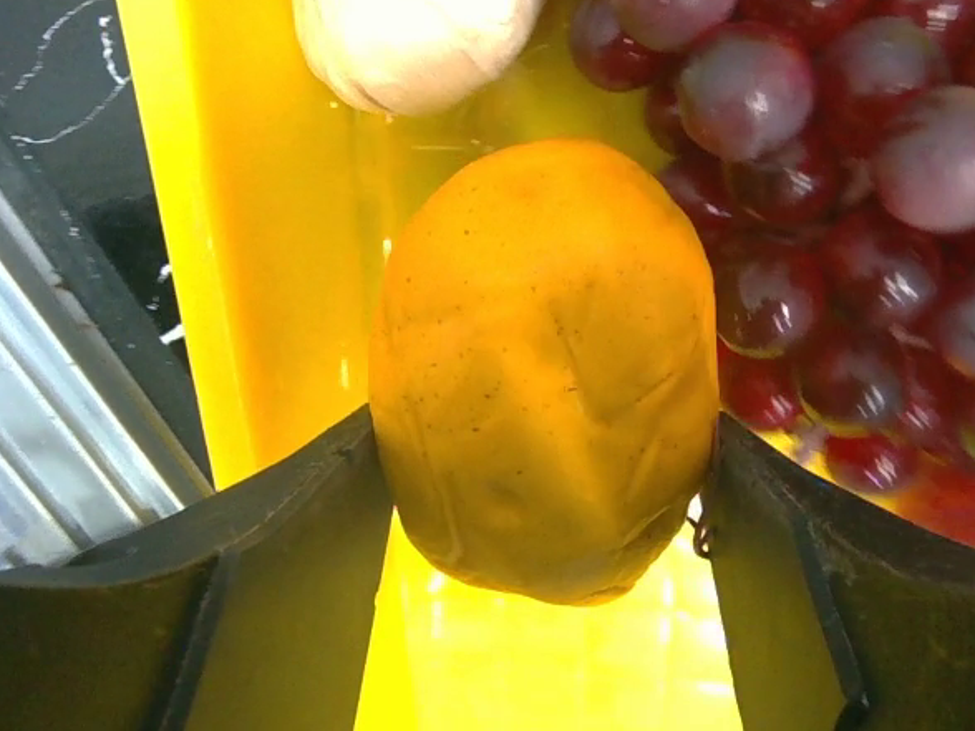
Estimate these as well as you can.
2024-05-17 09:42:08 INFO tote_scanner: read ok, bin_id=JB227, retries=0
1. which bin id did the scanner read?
JB227
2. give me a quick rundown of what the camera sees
Two dark gripper jaws are holding a rounded, wrinkled orange object over a bright yellow surface that looks like a tray or bin. A bunch of shiny dark red grapes sits on the right, and a pale rounded object is partly visible at the top. On the left, outside the yellow area, there's a dark surface and some ridged silvery metal.
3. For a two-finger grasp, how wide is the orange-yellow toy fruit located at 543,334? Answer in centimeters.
It's about 5.5 cm across.
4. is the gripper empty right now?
No, it's holding something
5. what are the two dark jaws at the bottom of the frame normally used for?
Gripping and picking up objects
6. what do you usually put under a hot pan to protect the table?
A trivet
